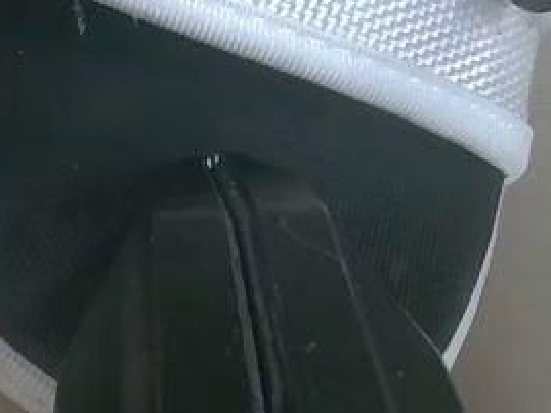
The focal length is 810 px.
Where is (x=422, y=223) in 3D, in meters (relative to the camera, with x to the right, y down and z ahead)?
(0.020, 0.002, 0.115)

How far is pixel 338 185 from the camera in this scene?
10.7cm

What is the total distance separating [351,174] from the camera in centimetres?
10.9

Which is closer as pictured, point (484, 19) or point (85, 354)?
point (85, 354)

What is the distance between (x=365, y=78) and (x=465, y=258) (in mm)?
30

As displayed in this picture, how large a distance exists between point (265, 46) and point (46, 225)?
35mm

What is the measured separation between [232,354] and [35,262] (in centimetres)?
4.0

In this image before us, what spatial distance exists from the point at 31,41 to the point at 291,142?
36 millimetres

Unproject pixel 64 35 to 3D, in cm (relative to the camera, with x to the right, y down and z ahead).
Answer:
(-2.7, -2.2, 10.1)

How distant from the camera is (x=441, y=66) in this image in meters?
0.109

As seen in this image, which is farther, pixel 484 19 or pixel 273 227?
pixel 484 19

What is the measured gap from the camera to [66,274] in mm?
92

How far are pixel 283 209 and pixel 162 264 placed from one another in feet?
0.042

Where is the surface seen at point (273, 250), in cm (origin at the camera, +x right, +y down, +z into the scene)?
(0.0, 0.4, 6.9)

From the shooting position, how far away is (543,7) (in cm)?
11.5

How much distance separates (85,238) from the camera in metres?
0.094

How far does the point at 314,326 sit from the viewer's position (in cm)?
6.5

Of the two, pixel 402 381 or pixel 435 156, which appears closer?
pixel 402 381

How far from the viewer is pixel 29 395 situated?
8.8 cm

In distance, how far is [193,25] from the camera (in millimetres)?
98
